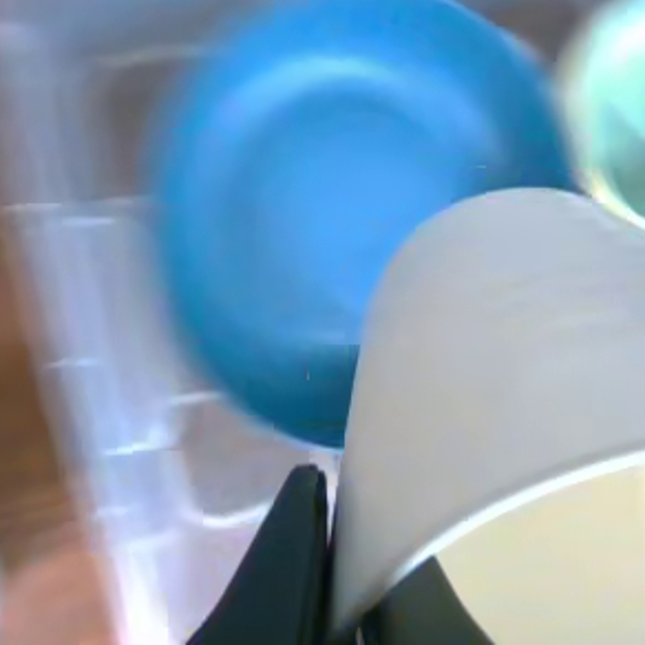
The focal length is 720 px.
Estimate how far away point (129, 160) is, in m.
0.35
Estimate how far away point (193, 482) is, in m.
0.37
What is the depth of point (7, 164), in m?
0.35
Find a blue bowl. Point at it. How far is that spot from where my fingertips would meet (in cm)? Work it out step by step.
Where the fingertips would meet: at (339, 502), depth ≈ 9.5 cm
Blue bowl: at (356, 115), depth ≈ 35.3 cm
Forward = object depth − fingertip depth = 35.3 − 9.5 = 25.8 cm
Right of the fingertips ≈ 0.6 cm
Down from the fingertips ≈ -9.9 cm
Total distance = √(forward² + right² + down²) = √(25.8² + 0.6² + (-9.9)²) = 27.6 cm
